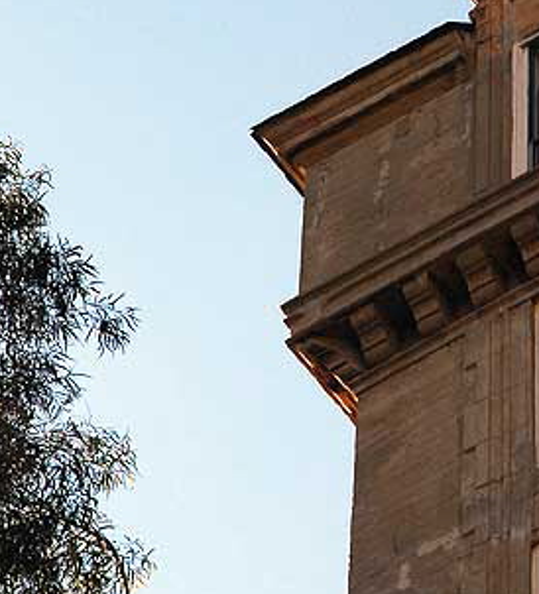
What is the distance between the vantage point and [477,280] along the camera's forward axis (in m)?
43.5

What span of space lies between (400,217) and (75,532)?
13.1m

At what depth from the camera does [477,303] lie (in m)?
43.4

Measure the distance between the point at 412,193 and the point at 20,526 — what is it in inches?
543

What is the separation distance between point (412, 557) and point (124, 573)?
8.11 meters

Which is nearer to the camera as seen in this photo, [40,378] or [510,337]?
[40,378]

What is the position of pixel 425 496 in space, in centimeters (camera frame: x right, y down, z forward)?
(180, 230, 4168)

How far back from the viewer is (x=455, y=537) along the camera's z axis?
40638 mm

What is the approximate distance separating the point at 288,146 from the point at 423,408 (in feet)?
20.8

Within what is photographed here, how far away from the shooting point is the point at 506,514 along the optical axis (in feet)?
132

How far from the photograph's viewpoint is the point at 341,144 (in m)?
47.9

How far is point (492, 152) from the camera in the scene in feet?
148

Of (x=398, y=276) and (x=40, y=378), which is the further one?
(x=398, y=276)

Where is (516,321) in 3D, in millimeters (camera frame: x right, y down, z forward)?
(2918, 291, 42741)

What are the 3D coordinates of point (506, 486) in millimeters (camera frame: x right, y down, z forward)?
(2667, 2136, 40666)

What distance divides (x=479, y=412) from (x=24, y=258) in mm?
8381

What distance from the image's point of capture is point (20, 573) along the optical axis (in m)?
33.0

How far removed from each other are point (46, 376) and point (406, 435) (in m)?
8.97

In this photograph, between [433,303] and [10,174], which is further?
[433,303]

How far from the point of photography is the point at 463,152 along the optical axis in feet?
150

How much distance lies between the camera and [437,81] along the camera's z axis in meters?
47.1
